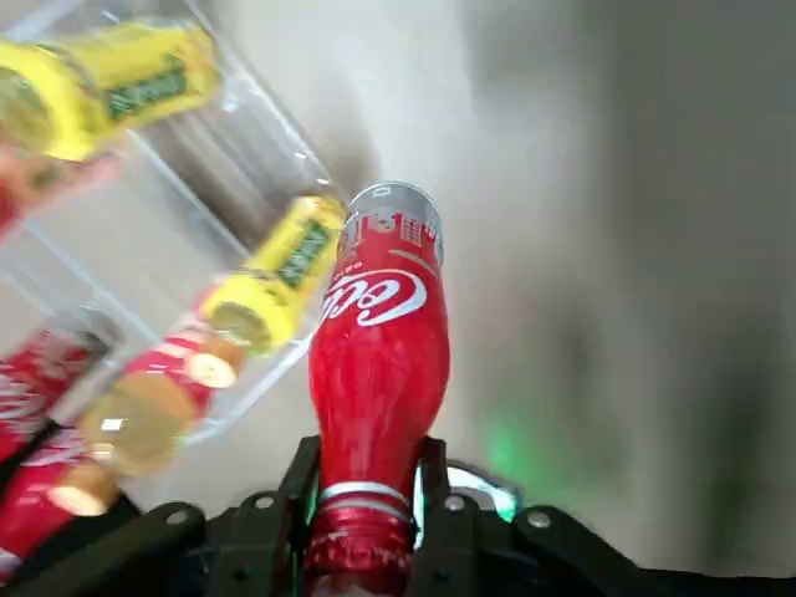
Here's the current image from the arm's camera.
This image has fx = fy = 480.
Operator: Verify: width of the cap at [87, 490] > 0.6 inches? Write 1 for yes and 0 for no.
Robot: 1
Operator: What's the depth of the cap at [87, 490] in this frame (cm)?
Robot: 28.4 centimeters
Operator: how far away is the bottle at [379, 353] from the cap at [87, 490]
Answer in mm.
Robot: 249 millimeters
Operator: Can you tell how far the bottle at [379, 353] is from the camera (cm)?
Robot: 14.1 centimeters
